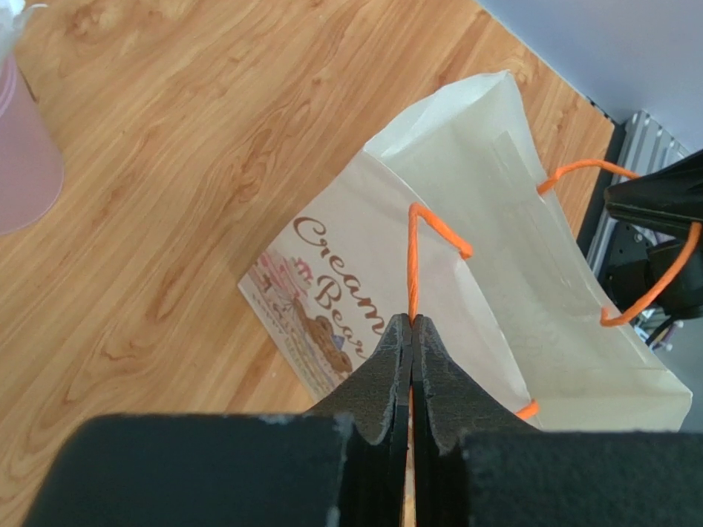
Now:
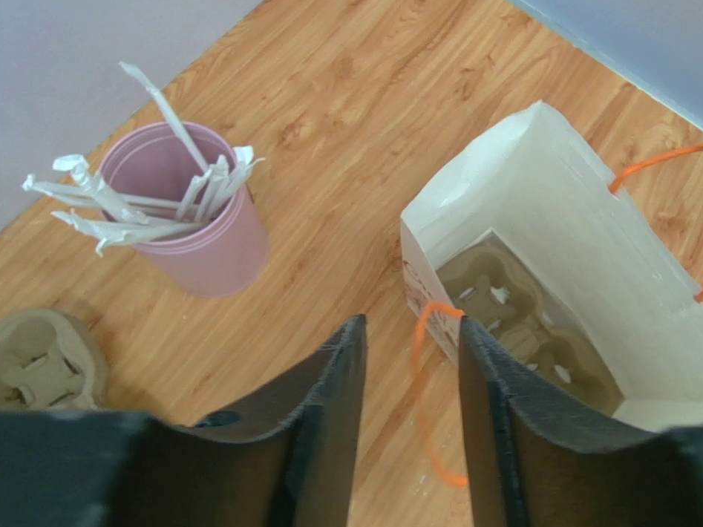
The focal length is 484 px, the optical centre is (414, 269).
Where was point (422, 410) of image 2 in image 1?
[285, 359]
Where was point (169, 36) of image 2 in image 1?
out of view
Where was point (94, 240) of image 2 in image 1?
out of view
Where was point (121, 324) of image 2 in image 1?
out of view
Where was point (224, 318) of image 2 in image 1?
[2, 266]
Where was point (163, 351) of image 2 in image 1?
out of view
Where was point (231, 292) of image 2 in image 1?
[11, 230]
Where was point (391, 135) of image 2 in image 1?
[228, 37]
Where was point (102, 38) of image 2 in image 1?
out of view
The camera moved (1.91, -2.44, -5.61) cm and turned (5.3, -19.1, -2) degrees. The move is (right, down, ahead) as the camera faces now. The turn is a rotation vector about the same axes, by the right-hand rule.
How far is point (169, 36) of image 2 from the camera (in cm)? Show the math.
In image 1: out of view, so can't triangulate
Estimated depth ~ 52.0 cm
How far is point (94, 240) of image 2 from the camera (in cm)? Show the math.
In image 1: out of view, so can't triangulate
Estimated depth ~ 49.6 cm
